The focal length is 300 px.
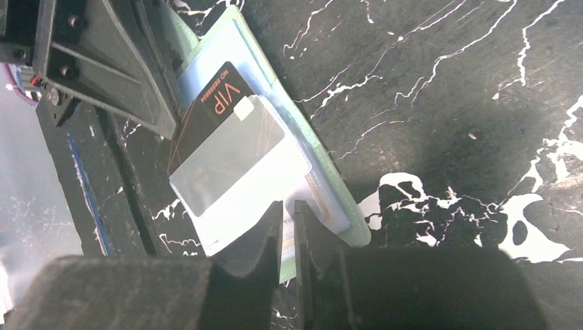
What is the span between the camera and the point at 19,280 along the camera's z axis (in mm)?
503

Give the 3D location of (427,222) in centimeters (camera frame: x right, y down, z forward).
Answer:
(6.3, 2.5, 13.8)

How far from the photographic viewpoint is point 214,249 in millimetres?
183

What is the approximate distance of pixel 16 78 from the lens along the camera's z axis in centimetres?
40.2

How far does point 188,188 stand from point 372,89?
0.12 m

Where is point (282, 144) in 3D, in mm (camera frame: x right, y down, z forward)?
(-5, -13, 156)

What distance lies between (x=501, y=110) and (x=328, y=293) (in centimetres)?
11.5

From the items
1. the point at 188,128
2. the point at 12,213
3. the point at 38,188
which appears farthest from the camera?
the point at 12,213

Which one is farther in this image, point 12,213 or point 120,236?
point 12,213

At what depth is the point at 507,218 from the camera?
0.12 m

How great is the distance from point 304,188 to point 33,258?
1.697 ft

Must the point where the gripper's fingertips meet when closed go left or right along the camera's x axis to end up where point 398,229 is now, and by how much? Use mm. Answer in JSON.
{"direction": "right", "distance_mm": 54}

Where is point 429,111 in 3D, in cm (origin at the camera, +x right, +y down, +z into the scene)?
(6.2, -2.6, 13.3)

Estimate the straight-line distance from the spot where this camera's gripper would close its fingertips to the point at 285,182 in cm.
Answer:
1.4

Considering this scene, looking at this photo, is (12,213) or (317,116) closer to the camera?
(317,116)

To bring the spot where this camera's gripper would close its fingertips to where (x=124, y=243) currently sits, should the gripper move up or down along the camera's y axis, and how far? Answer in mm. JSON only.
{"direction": "down", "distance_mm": 57}

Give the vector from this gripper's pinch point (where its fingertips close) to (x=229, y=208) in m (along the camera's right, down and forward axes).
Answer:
(-0.034, 0.005, 0.024)

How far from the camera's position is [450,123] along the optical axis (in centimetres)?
12.9

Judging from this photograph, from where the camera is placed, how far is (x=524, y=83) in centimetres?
11.4

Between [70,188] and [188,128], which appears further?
[70,188]

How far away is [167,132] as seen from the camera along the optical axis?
0.588ft

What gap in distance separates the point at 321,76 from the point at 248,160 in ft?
0.20

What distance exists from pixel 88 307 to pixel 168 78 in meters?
0.17

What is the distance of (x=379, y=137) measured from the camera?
5.78 inches

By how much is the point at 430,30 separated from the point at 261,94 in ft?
0.30

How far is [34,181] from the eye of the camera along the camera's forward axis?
0.41m

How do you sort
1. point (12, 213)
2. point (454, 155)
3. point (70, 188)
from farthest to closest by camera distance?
1. point (12, 213)
2. point (70, 188)
3. point (454, 155)
